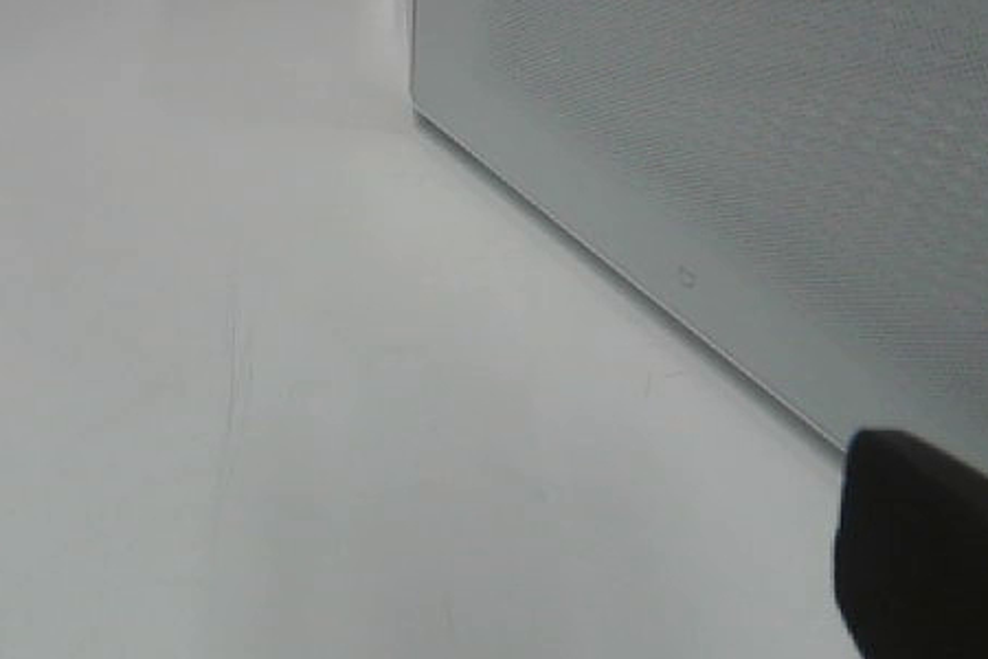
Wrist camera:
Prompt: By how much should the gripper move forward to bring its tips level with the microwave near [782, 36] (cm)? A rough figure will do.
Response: 25 cm forward.

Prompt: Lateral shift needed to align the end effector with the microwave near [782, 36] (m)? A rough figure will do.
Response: 0.12 m right or so.

